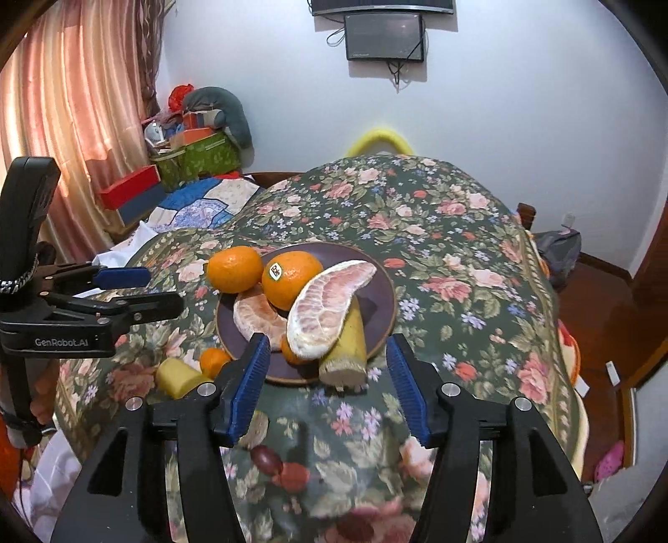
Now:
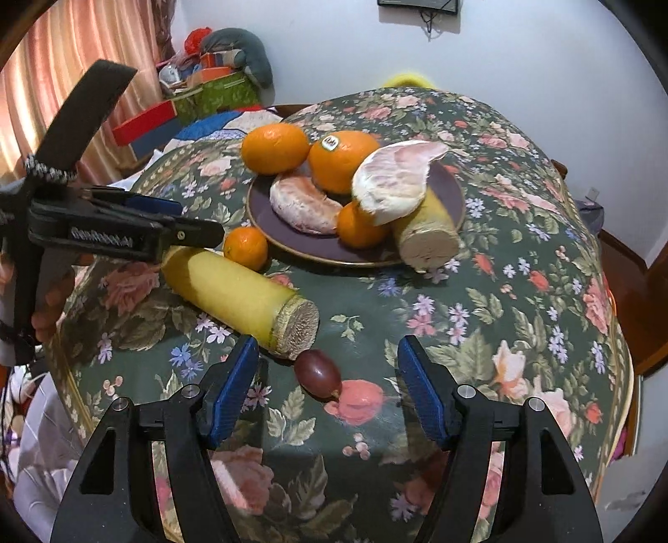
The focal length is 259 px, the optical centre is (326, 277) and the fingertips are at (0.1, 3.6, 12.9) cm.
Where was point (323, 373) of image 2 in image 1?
[268, 460]
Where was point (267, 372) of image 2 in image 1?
[234, 456]
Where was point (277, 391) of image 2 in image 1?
[241, 467]
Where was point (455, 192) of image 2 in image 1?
[388, 300]
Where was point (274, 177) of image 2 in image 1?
[235, 296]
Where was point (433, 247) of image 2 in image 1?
[344, 377]
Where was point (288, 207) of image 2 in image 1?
[245, 330]
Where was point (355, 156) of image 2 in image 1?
[295, 285]
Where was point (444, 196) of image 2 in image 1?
[379, 305]
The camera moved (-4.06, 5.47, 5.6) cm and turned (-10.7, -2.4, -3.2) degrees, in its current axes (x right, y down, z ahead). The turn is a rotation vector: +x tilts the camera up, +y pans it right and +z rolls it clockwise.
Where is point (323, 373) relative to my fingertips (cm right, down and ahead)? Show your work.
In image 1: (268, 460)
Lens distortion: too large to triangulate
Depth by eye ≈ 11.3 cm
Right of the camera ≈ -0.2 cm
Down from the camera ≈ 4.4 cm
From the fingertips = (right, down, depth) - fingertips = (-0.2, 4.4, 11.3) - (0.1, 3.6, 12.9) = (-0.3, 0.8, -1.6) cm
Between the fingers? yes
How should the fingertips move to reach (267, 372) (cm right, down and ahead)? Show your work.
In image 1: (234, 456)
Lens distortion: too large to triangulate
Depth by eye ≈ 12.7 cm
Right of the camera ≈ -3.1 cm
Down from the camera ≈ 5.0 cm
From the fingertips = (right, down, depth) - fingertips = (-3.1, 5.0, 12.7) - (0.1, 3.6, 12.9) = (-3.2, 1.4, -0.2) cm
Between the fingers? maybe
